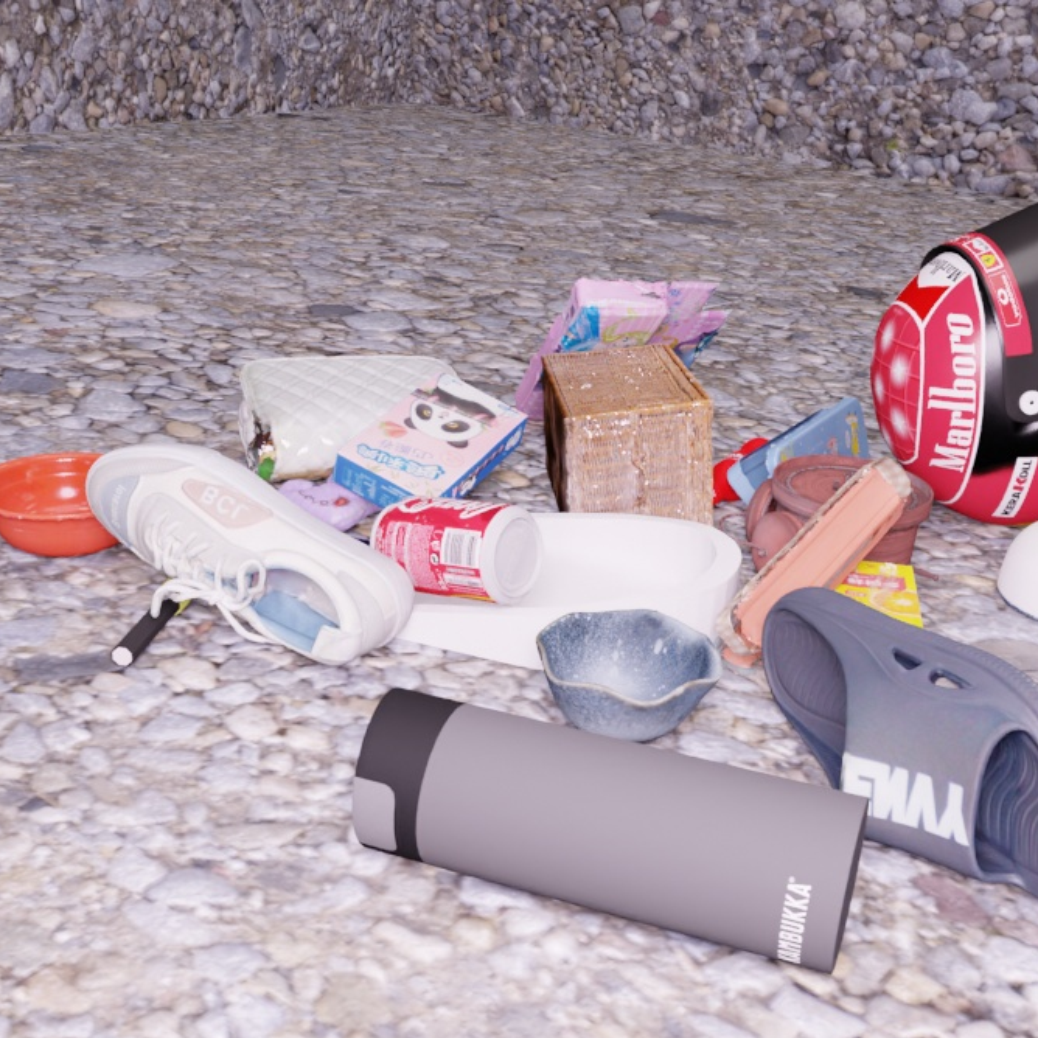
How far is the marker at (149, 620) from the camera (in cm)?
93.4
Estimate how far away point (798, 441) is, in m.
1.177
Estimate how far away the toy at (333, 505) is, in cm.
111.3
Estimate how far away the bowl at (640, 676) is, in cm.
84.1
